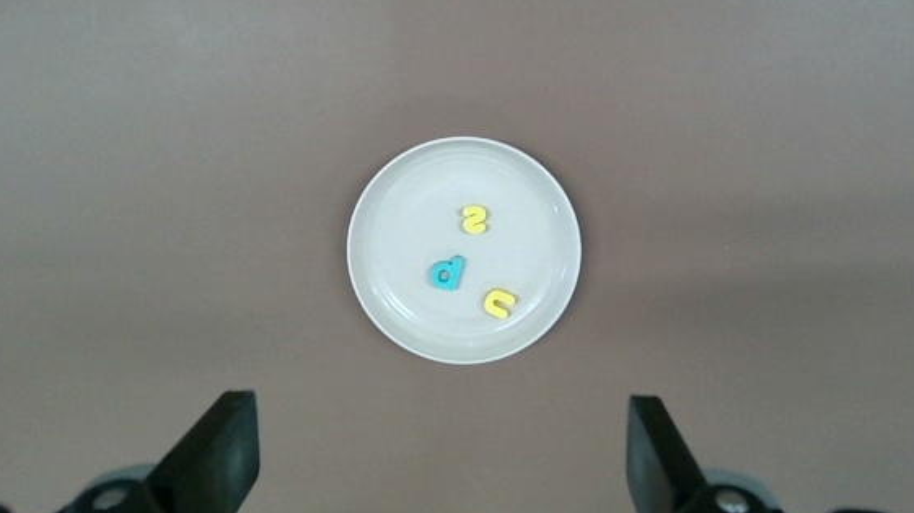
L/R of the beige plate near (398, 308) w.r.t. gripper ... left
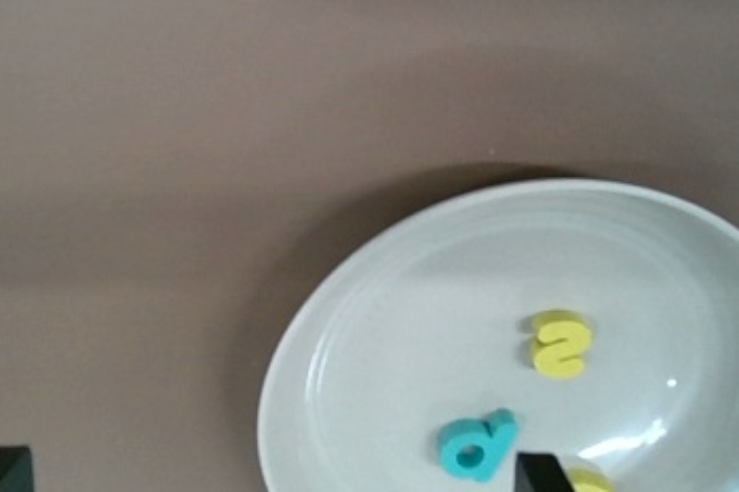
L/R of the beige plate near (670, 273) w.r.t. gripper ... right
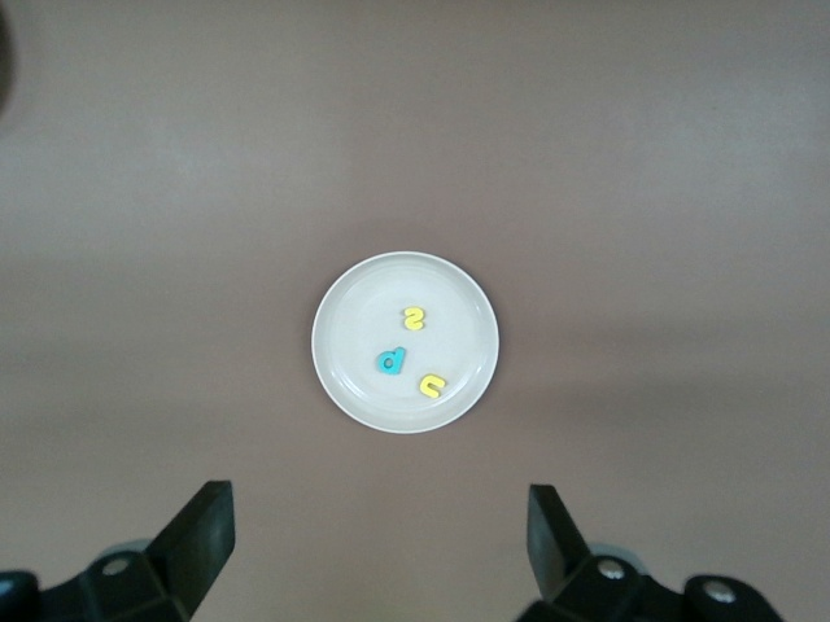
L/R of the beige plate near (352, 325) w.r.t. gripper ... left
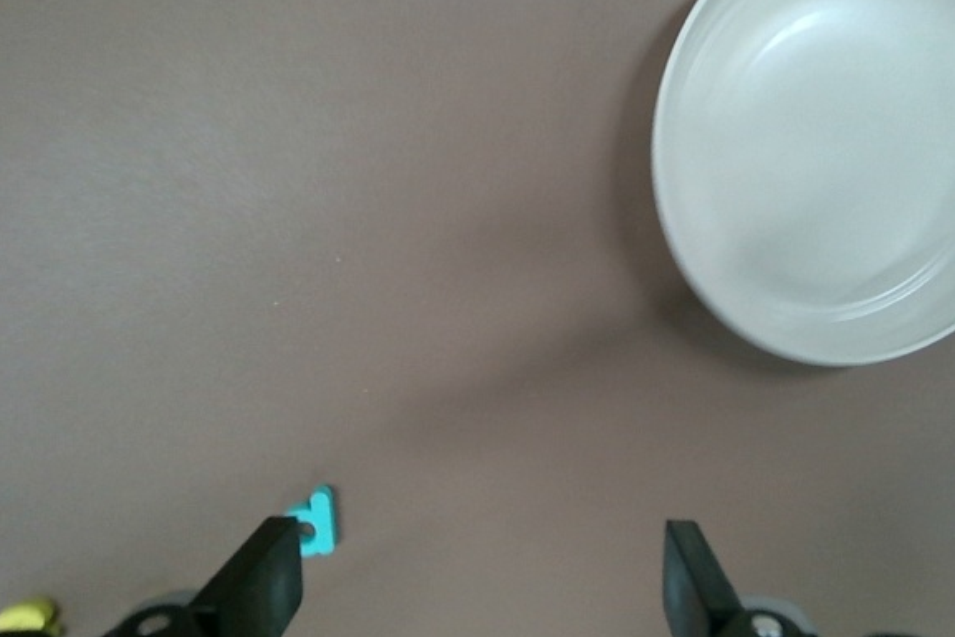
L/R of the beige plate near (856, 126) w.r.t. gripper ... right
